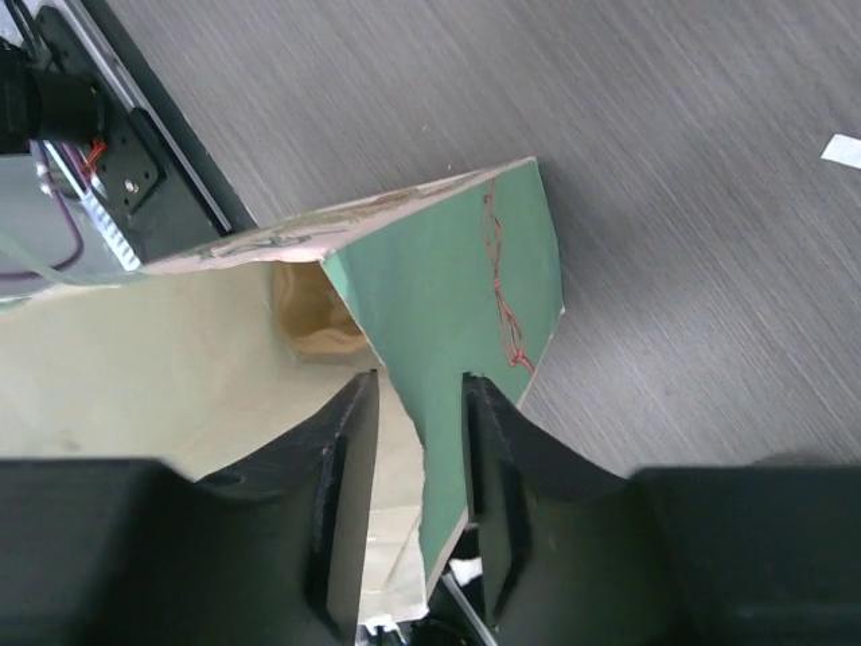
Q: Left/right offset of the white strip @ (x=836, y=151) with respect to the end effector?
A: Right: 9.2 in.
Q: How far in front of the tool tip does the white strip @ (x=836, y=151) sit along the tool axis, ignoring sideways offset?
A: 7.4 in.
